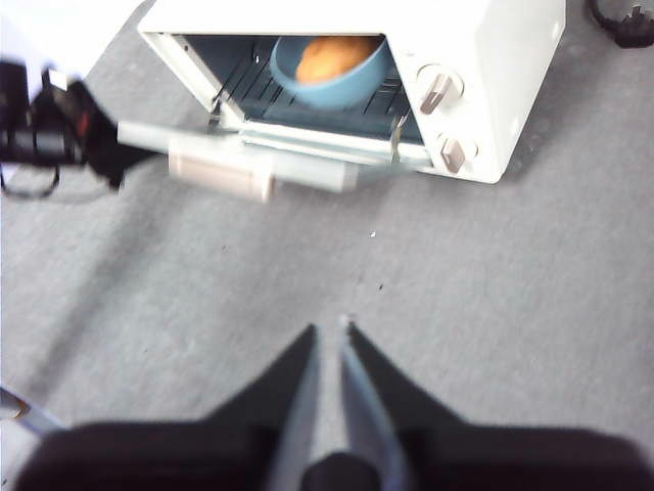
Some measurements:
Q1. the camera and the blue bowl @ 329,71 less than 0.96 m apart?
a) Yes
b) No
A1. a)

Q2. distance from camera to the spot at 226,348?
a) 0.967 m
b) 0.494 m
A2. b)

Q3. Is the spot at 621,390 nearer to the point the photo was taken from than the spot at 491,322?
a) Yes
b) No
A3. a)

